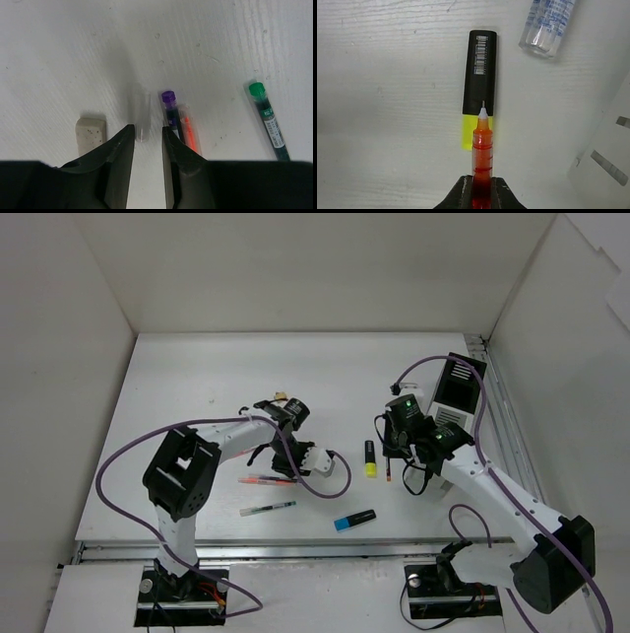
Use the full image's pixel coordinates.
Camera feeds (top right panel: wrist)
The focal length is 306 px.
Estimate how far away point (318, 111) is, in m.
0.298
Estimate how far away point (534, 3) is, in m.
0.243
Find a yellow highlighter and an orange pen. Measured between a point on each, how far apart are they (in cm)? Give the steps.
Yellow highlighter: pixel (478, 84), depth ≈ 26.2 cm
Orange pen: pixel (481, 159), depth ≈ 13.9 cm
Difference across the image ≈ 5.7 cm
Depth difference = 26.2 − 13.9 = 12.3 cm
Total distance = √(difference across the image² + depth difference²) = √(5.7² + 12.3²) = 13.6 cm
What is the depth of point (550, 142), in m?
0.277
